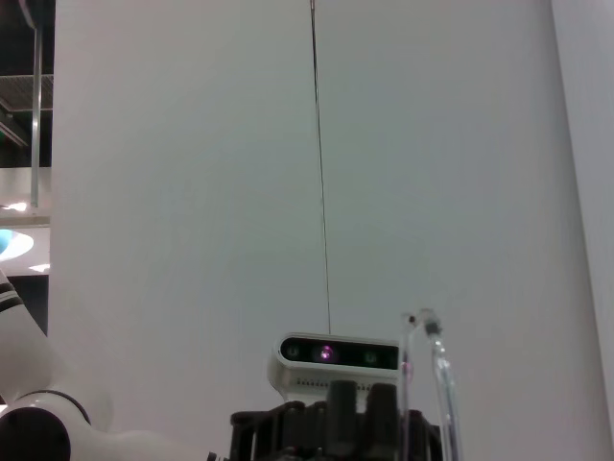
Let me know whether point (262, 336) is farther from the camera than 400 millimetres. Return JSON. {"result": true}
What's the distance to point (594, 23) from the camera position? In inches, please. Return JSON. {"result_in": 32.0}
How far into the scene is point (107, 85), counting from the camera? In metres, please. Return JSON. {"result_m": 0.854}
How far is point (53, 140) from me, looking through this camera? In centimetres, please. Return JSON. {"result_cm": 84.1}
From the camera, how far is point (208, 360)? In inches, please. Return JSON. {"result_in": 31.5}
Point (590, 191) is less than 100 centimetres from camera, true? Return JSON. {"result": true}
